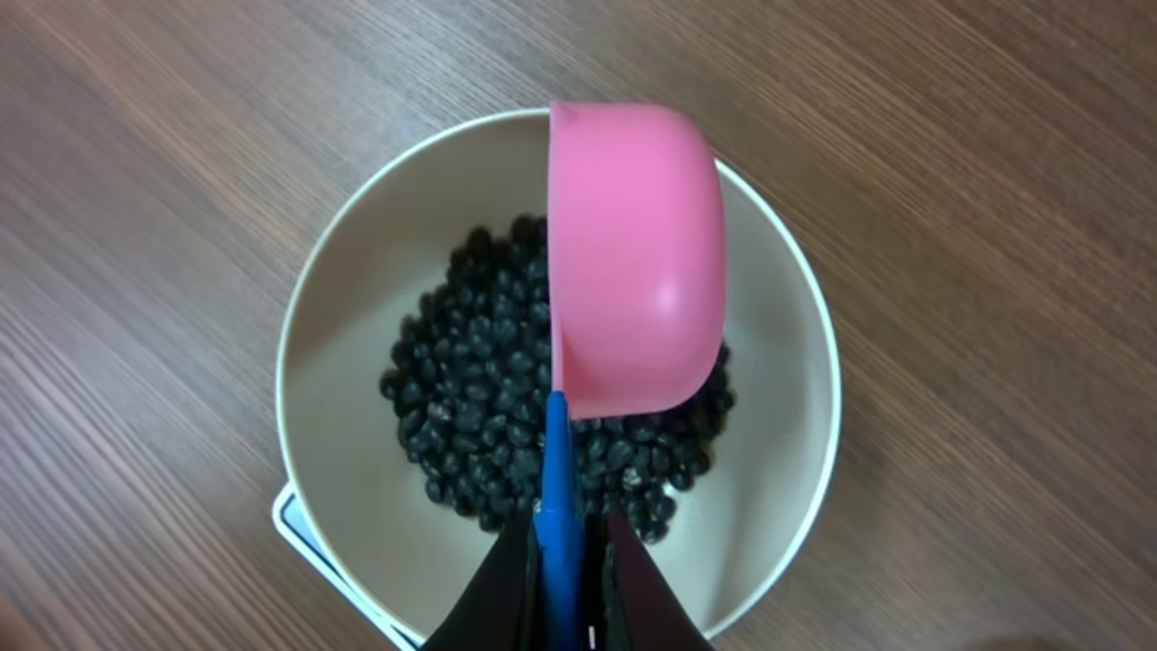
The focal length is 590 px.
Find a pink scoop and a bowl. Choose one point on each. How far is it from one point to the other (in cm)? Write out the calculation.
Pink scoop: at (637, 235), depth ≈ 10.5 cm
Bowl: at (463, 181), depth ≈ 20.0 cm
Offset across the image ≈ 5.9 cm
Depth offset = 20.0 - 10.5 = 9.5 cm
Distance = sqrt(offset across the image^2 + depth offset^2) = sqrt(5.9^2 + 9.5^2) = 11.2 cm
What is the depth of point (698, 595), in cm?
17.9
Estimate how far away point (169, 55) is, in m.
0.308
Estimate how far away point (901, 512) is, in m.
0.254
